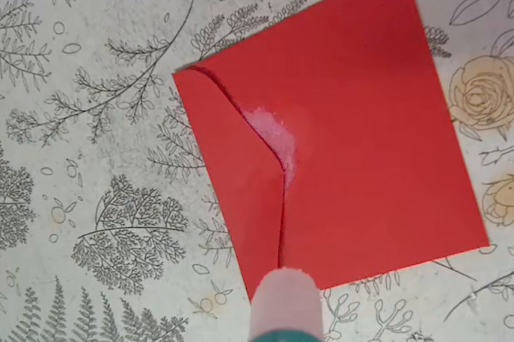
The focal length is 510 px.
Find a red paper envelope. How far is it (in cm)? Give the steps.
Location: (317, 113)
Endpoints: (209, 175), (445, 103)
Size in the image = sqrt((445 - 209)^2 + (175 - 103)^2) = 247 px
Actual size: about 10.3 cm
Depth = focal length * actual size / size in the image = 510 * 10.3 / 247 = 21.3 cm
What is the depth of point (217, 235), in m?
0.23
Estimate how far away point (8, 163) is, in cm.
26.4
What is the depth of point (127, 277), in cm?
25.3
